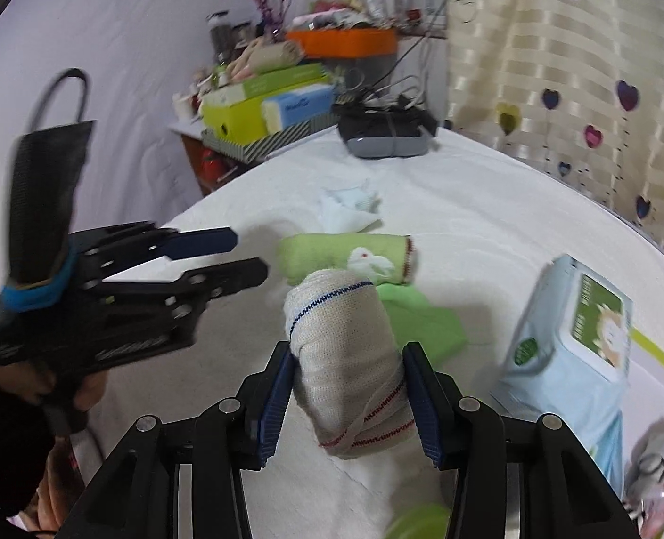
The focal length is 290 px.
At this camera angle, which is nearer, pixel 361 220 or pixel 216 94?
pixel 361 220

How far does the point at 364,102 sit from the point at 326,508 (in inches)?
19.31

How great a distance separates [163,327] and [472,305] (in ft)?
0.770

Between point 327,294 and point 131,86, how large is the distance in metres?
1.133

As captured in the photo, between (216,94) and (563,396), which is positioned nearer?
(563,396)

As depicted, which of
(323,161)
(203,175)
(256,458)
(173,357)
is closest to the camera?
(256,458)

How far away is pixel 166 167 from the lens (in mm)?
967

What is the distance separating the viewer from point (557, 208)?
1.029ft

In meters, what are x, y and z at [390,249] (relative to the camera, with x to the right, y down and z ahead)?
(0.046, -0.016, 0.226)

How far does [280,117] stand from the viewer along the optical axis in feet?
1.572

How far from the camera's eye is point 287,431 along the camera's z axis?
0.182 meters

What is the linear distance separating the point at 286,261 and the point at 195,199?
43.58 inches

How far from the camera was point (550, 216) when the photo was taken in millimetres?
304

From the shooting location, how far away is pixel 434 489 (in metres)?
0.142

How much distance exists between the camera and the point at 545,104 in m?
0.387

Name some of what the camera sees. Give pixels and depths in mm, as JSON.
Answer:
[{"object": "green sock", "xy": [343, 257], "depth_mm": 230}, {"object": "rolled white sock", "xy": [348, 375], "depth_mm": 98}]

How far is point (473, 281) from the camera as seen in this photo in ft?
0.828

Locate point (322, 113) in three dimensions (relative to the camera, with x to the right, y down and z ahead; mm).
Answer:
(-22, -319, 533)
